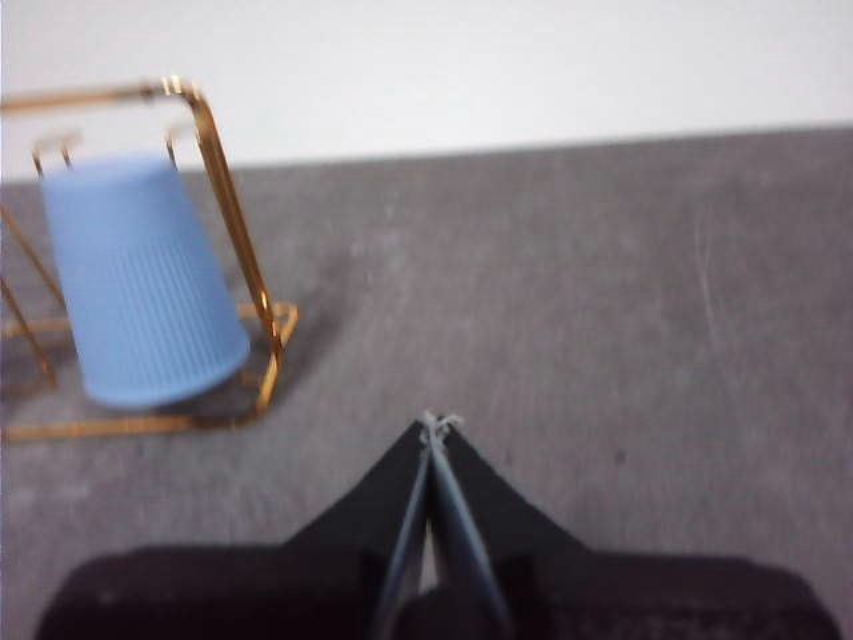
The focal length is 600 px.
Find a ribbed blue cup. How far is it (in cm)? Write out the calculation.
Position in the image: (157, 332)
Edges: (118, 156), (175, 401)
Apparent size = √((175 − 118)² + (401 − 156)²) = 252 px
Actual size ≈ 11.5 cm
Depth = focal length × actual size ÷ apparent size = 600 × 11.5 ÷ 252 = 27.4 cm
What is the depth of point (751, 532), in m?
0.247
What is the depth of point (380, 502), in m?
0.091
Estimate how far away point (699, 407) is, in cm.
31.2
